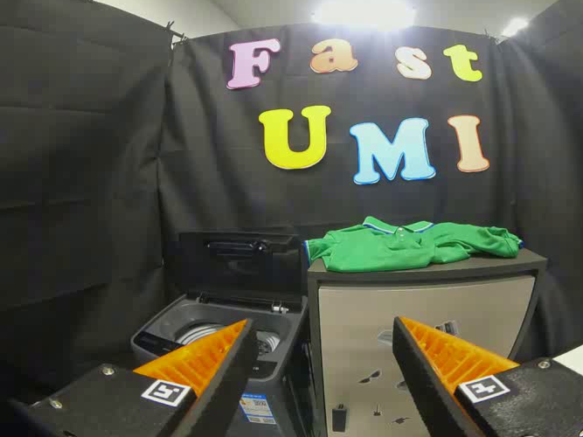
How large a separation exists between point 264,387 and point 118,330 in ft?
2.570

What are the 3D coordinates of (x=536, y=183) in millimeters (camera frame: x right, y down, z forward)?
(1032, -160, 881)

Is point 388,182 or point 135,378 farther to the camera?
point 388,182

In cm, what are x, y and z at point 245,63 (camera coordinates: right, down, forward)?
(-25.8, -87.4, 121.9)

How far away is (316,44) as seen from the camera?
3.947ft

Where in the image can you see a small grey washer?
(252, 367)

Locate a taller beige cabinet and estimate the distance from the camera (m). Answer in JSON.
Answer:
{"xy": [369, 356], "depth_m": 0.422}

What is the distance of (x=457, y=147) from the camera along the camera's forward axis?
1.073 meters

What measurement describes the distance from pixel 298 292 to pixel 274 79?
1.116 meters

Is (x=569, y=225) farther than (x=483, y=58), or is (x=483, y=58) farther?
(x=483, y=58)

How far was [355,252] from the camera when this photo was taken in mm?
452

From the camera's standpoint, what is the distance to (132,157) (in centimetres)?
102.3

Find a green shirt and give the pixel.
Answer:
[413,245]

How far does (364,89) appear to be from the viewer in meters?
1.173

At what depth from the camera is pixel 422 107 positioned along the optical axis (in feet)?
3.651

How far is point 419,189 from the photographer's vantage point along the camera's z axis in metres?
1.123

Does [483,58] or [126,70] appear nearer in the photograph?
[126,70]

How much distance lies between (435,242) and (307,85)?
3.637 feet

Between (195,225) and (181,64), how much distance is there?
0.912 m

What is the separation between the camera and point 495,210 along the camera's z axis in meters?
1.043
